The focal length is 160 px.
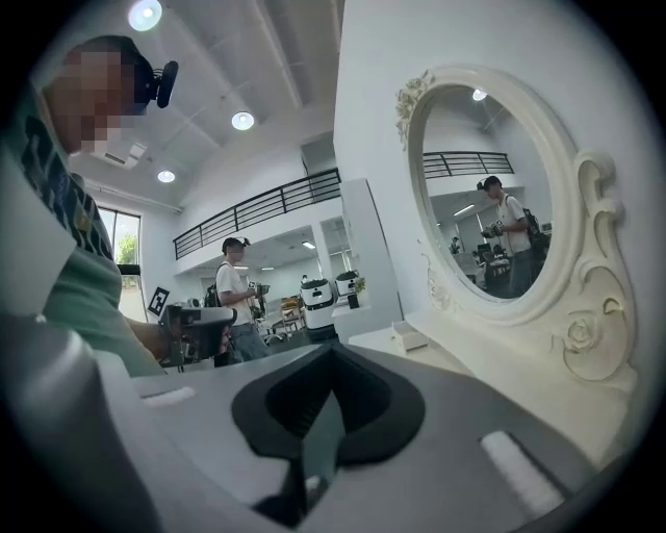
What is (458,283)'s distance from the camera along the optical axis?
425mm

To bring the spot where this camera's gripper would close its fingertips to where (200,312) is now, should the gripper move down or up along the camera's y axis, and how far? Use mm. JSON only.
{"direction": "down", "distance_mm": 30}

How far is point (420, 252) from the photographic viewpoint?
632 mm

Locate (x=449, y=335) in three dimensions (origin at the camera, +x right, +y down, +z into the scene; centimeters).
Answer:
(34.5, 21.1, 38.2)

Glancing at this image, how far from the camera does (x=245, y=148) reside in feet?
12.083

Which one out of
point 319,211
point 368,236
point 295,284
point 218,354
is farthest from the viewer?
point 295,284

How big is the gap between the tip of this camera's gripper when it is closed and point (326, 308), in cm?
253.4

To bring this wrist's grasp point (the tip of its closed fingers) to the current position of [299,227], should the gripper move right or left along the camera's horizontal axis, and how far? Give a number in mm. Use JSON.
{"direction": "left", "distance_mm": 775}

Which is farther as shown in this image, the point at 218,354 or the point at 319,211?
the point at 319,211

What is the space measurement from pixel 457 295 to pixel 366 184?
3.957 feet

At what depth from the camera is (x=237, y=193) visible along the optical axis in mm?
3754

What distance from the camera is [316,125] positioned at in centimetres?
351.8

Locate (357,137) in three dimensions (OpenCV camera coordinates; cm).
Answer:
(20.0, -103.6, 107.1)

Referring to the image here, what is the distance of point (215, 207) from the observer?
3820mm

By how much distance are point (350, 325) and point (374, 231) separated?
0.830 m

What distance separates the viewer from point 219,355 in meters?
0.244

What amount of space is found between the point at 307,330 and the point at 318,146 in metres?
4.393

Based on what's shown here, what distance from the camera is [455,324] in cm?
43.4

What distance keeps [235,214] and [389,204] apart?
4205 mm

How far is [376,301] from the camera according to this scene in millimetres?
1288

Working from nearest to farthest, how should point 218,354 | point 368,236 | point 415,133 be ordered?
1. point 218,354
2. point 415,133
3. point 368,236

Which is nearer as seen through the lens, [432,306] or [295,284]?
[432,306]

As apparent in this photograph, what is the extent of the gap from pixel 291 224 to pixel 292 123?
3.130m

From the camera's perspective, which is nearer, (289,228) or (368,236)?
(368,236)

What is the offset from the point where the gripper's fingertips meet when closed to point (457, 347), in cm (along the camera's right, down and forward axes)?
(32.4, 15.7, 20.5)

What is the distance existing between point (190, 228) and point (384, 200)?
225.72 inches

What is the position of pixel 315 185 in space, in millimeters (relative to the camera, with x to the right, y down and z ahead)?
(-419, -1939, 3605)
